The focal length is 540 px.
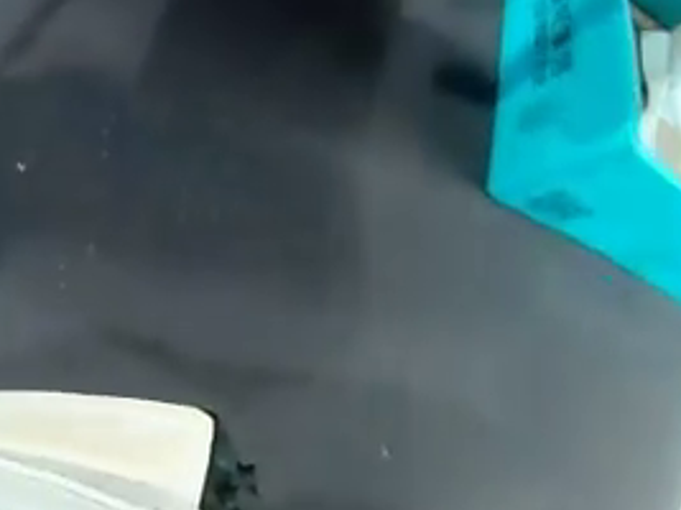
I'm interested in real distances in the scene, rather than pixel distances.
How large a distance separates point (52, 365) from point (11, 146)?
0.458 feet

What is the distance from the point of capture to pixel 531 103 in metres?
0.367

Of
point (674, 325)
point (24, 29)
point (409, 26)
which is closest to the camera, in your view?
point (24, 29)

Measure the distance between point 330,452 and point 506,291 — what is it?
0.175 meters

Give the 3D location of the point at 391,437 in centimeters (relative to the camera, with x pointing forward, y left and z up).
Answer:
(33.2, -3.4, -11.7)

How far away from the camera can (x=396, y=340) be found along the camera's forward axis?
345 mm

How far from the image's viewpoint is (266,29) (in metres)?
0.356

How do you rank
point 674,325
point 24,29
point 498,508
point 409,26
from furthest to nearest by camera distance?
point 674,325 → point 409,26 → point 498,508 → point 24,29

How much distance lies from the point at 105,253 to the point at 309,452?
172 millimetres

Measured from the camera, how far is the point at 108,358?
281 mm

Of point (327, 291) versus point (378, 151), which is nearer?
point (327, 291)

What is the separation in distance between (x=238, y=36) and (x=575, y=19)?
23.3cm

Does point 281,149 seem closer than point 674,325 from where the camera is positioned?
Yes

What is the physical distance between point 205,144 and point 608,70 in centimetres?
25.3

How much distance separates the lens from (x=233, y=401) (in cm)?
30.1

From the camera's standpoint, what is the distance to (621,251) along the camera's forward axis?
0.404m

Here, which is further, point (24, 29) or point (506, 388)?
point (506, 388)

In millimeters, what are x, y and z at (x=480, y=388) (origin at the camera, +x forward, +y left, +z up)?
(363, -100, -90)

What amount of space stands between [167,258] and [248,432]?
11.4 centimetres

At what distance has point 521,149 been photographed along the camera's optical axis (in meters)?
0.366

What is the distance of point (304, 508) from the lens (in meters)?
0.304

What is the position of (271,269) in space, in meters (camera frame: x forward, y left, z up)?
(0.324, 0.041, -0.008)

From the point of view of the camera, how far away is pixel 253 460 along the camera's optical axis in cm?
29.9
